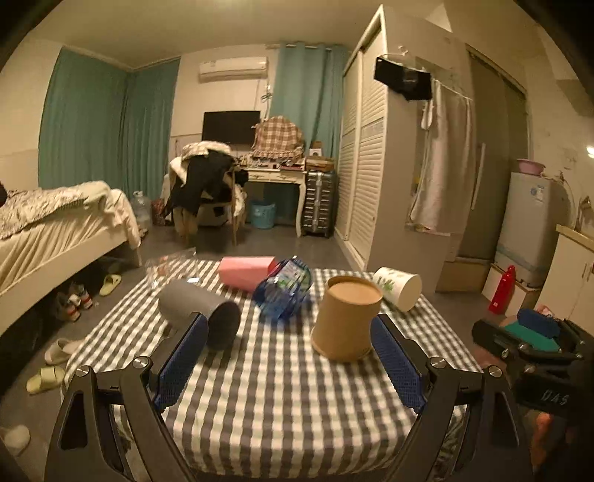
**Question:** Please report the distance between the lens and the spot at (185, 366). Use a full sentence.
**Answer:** The spot at (185, 366) appears at a camera distance of 0.08 metres.

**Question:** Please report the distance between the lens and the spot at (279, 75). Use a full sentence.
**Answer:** The spot at (279, 75) appears at a camera distance of 2.19 metres.

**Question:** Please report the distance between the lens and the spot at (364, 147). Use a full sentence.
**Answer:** The spot at (364, 147) appears at a camera distance of 1.68 metres.

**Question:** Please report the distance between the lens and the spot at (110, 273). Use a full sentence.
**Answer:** The spot at (110, 273) appears at a camera distance of 1.28 metres.

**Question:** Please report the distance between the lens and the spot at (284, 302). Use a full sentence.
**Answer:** The spot at (284, 302) appears at a camera distance of 0.31 metres.

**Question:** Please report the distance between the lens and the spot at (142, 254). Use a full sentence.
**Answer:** The spot at (142, 254) appears at a camera distance of 1.70 metres.

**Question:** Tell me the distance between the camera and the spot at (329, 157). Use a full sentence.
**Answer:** The estimated depth of the spot at (329, 157) from the camera is 2.53 metres.

